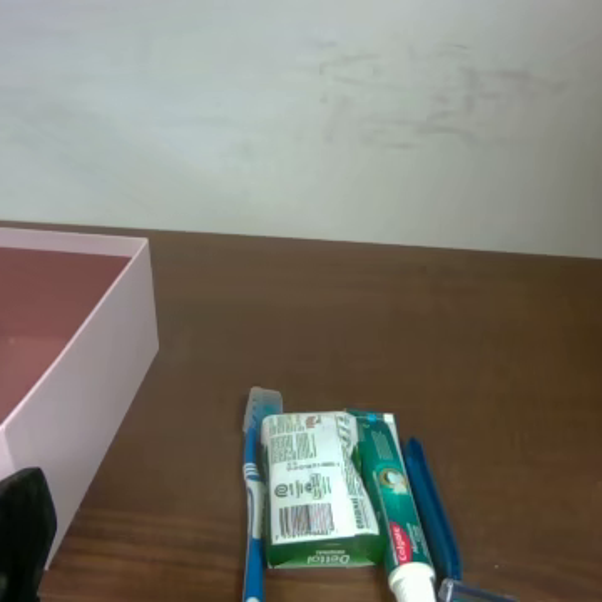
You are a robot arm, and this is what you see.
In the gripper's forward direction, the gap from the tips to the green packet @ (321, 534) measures 4.4 inches.
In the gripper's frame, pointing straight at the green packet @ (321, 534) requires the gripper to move down.
